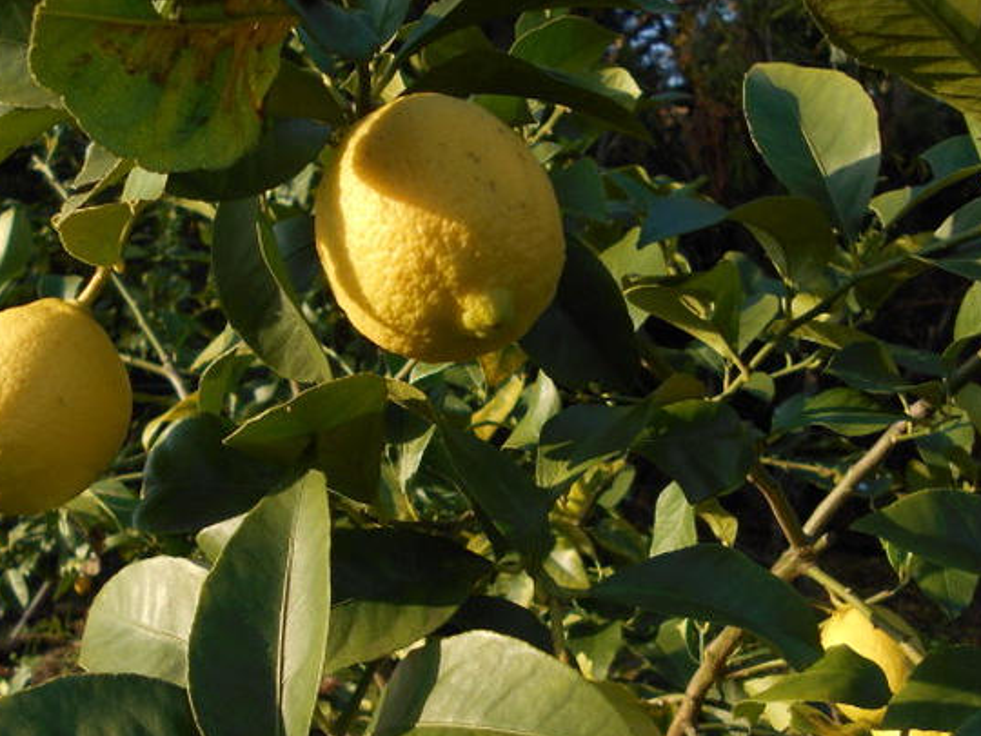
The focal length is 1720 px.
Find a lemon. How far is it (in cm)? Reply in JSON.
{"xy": [438, 229], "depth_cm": 47.6}
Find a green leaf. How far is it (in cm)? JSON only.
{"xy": [266, 642], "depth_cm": 48.4}
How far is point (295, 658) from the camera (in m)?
0.480
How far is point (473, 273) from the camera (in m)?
0.478
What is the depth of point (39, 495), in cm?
58.4
